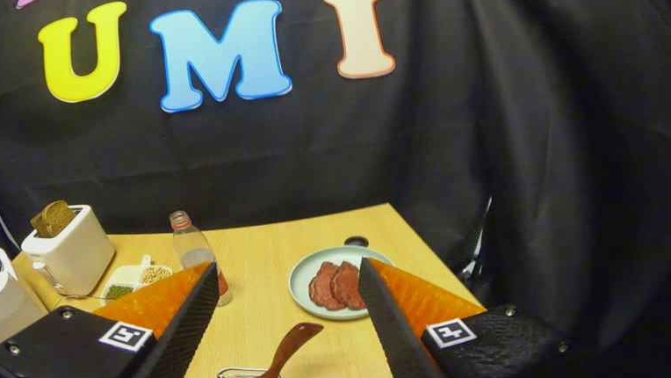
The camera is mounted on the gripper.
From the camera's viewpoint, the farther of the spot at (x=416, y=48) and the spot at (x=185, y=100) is the spot at (x=416, y=48).
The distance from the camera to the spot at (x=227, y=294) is 50cm.
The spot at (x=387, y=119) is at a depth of 84cm.
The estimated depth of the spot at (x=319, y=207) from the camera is 90cm.
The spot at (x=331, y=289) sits 53cm from the camera.
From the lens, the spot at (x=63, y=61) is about 47cm away.
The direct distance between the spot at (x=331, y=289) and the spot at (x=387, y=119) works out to 58cm.
